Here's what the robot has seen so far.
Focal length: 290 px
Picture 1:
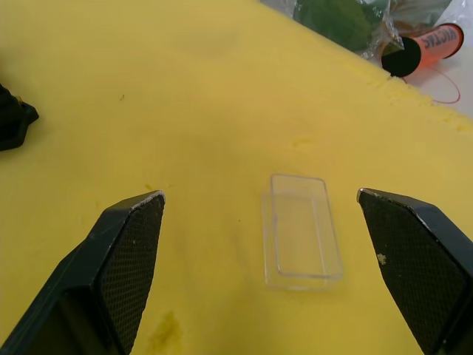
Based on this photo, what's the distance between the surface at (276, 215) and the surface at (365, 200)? Approx. 8.1 cm.
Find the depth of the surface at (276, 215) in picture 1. Approx. 17.7 cm.
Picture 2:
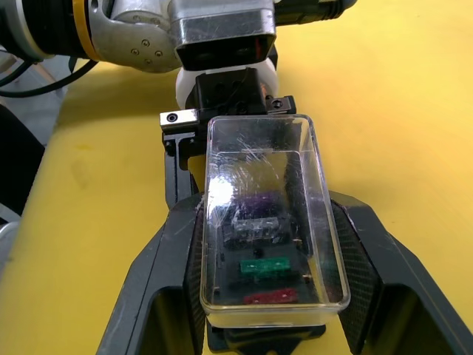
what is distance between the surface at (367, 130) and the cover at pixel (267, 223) Approx. 14.6 cm.
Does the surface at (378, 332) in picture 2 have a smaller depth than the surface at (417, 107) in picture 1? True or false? True.
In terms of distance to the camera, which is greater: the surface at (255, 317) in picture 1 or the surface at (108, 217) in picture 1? The surface at (255, 317) in picture 1.
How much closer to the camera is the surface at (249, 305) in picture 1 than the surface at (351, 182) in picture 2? 3.3 cm.
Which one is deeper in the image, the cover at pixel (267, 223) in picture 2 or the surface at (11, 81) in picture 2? The surface at (11, 81) in picture 2.
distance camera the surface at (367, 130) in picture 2 Approx. 19.8 cm.
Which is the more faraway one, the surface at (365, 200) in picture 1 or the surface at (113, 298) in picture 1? The surface at (365, 200) in picture 1.
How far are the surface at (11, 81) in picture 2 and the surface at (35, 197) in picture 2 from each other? Approx. 10.6 cm.
